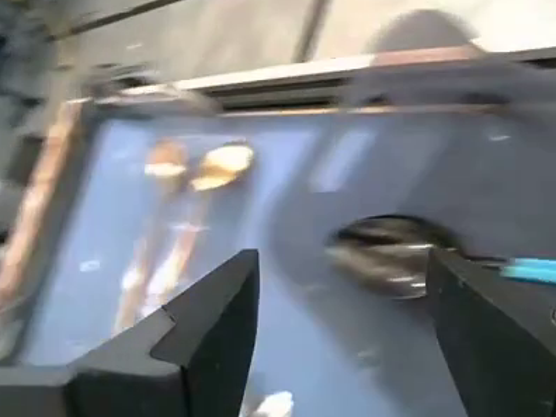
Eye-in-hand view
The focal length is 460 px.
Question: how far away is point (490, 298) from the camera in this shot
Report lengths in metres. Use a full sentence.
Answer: The range from the camera to point (490, 298) is 0.077m.

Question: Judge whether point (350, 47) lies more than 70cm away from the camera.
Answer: yes

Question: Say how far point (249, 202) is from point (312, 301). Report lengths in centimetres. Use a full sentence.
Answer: The straight-line distance between point (249, 202) and point (312, 301) is 10.6cm.

